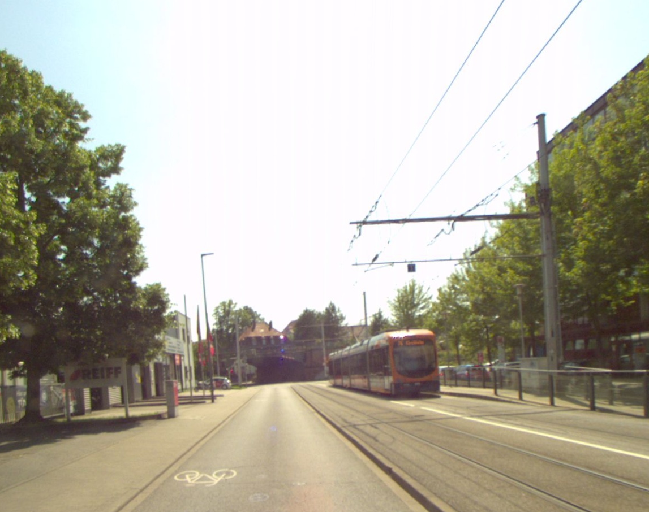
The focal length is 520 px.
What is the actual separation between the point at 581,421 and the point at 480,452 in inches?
196

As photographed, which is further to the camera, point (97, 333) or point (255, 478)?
point (97, 333)

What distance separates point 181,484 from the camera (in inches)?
293

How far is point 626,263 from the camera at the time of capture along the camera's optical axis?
719 inches

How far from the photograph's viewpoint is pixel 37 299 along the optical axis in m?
17.2

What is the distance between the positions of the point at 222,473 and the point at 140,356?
1101 centimetres

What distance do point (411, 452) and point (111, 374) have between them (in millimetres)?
12292

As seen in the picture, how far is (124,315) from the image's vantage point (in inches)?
660

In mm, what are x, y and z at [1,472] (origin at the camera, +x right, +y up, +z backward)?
(-5854, -3813, -8221)

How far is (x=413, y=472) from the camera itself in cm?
739

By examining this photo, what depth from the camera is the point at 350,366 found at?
1454 inches

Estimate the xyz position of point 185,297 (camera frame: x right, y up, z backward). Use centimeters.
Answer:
(-867, -256, -3143)

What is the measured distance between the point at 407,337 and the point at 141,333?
41.1 ft

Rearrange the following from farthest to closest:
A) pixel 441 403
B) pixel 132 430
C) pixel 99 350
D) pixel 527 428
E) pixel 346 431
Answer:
1. pixel 441 403
2. pixel 99 350
3. pixel 132 430
4. pixel 346 431
5. pixel 527 428

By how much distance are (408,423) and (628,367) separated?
76.9 ft

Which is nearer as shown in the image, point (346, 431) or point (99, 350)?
point (346, 431)

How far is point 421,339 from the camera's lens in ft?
79.1

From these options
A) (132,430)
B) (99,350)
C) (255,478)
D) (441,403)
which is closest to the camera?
(255,478)

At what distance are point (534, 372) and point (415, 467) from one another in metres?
13.6

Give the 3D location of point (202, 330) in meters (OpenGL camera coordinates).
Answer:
(-8.91, -5.35, -36.22)

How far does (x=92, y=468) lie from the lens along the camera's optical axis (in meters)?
8.54

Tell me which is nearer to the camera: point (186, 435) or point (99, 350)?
point (186, 435)

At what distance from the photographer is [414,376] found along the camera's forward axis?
2337 cm
